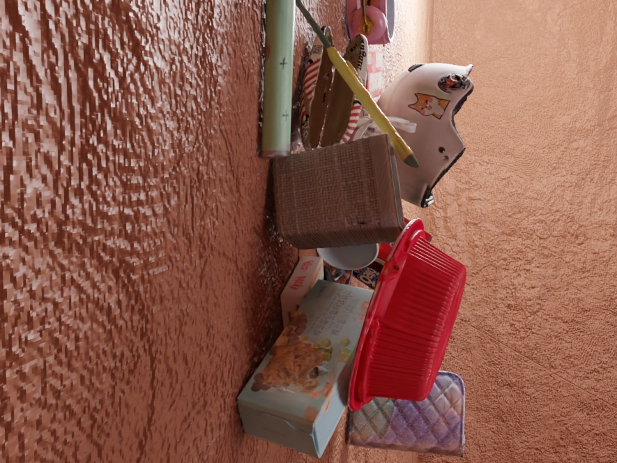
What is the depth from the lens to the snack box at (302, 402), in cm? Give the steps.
Edge pixels: (333, 282), (279, 445)
Actual size across the line of sight ≈ 16.2 cm
Size in the image = √((333 - 279)² + (445 - 282)²) = 172 px
Focal length ≈ 640 px
Depth = focal length · actual size / size in the image = 640 · 16.2 / 172 = 60.3 cm
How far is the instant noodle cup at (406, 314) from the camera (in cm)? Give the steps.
Edge pixels: (418, 218), (357, 411)
Actual size across the line of sight ≈ 19.3 cm
Size in the image = √((418 - 357)² + (411 - 218)²) = 202 px
Depth = focal length · actual size / size in the image = 640 · 19.3 / 202 = 61.1 cm
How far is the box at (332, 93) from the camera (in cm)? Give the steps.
Edge pixels: (356, 35), (342, 143)
Actual size across the line of sight ≈ 12.1 cm
Size in the image = √((356 - 342)² + (143 - 35)²) = 109 px
Depth = focal length · actual size / size in the image = 640 · 12.1 / 109 = 71.0 cm
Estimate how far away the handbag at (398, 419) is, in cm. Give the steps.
Edge pixels: (348, 413), (464, 413)
Actual size across the line of sight ≈ 19.7 cm
Size in the image = 464 - 348 = 116 px
Depth = focal length · actual size / size in the image = 640 · 19.7 / 116 = 108.7 cm
